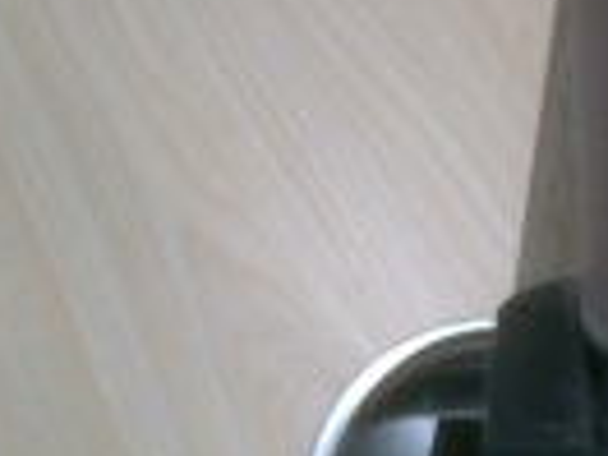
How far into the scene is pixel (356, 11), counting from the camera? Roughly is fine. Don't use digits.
forty-nine centimetres
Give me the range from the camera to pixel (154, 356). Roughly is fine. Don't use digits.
forty centimetres
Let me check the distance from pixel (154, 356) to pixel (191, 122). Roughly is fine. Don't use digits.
eleven centimetres
